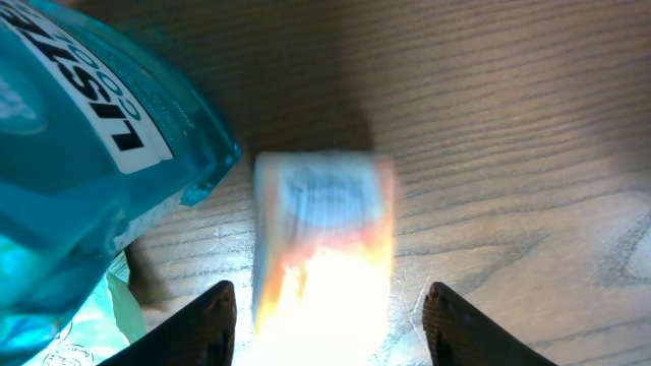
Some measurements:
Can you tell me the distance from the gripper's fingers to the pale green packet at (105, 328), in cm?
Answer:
8.3 cm
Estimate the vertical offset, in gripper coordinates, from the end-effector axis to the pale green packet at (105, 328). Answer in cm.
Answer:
down 2.5 cm
